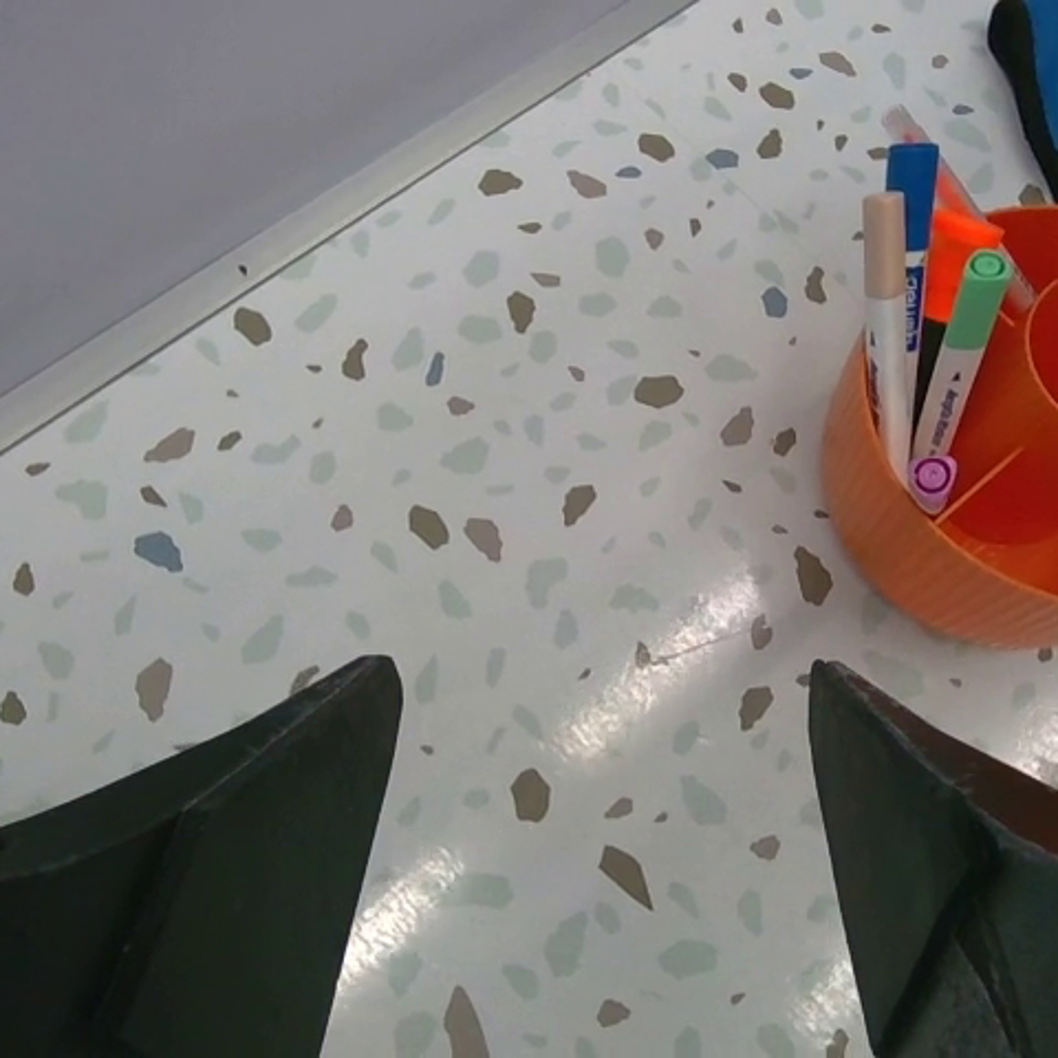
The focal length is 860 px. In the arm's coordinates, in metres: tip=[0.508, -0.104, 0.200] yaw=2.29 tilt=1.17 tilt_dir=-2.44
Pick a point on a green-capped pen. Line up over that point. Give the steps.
Green-capped pen: pixel (984, 274)
Spot straight below the gripper: (595, 761)
Gap right in the image ~ 0.101 m
Gap up in the image ~ 0.117 m
Image right, in the arm's axes = (cos(yaw), sin(yaw)) = (cos(2.29), sin(2.29)) = (-0.659, 0.752)
Image up, in the arm's axes = (-sin(yaw), cos(yaw)) = (-0.752, -0.659)
Move = gap right * image right + gap up * image up = 0.101 * (-0.659, 0.752) + 0.117 * (-0.752, -0.659) = (-0.155, -0.001) m
Goal = tip + move = (0.508, -0.104) + (-0.155, -0.001) = (0.353, -0.105) m
Length of the move = sqrt((-0.155)**2 + (-0.001)**2) = 0.155 m
Lined up to begin with (within 0.02 m)? 0.155 >= 0.02, so no
